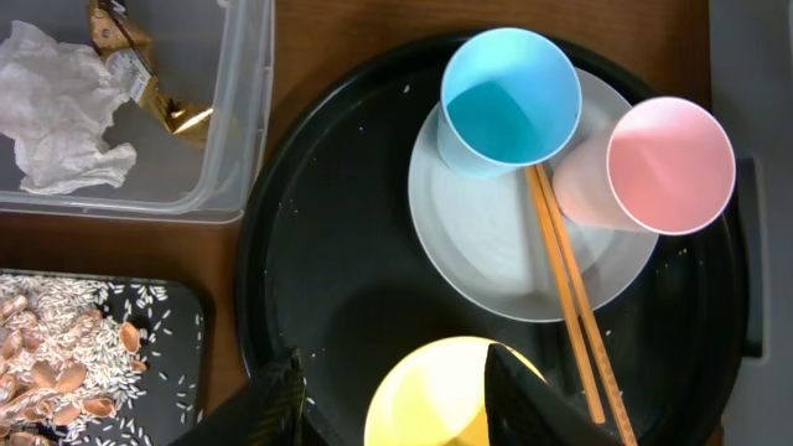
The distance separating the white napkin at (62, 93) from the fingertips is 288 millimetres.
The distance separating the gold wrapper at (122, 41) from the fingertips is 276 millimetres.
The distance separating the plate at (475, 216) from the fingertips is 214 millimetres.
